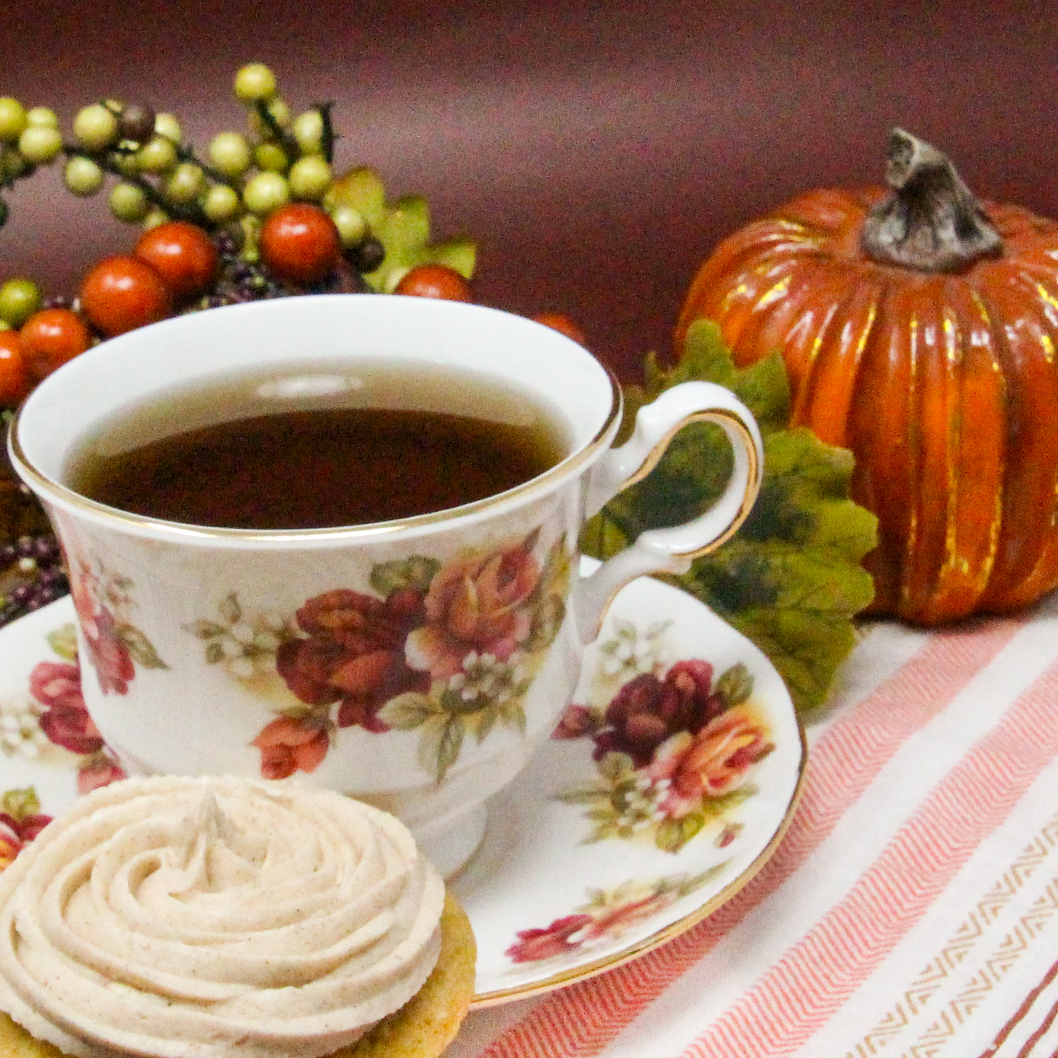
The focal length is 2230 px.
camera range to the swirled cream frosting: 11 inches
the white teacup grip opening: 3 inches
farther item, the pale green berry cluster vs the white teacup: the pale green berry cluster
the dark brown tea longest visible dimension: 3 inches
the berry garland distance from lens: 15 inches
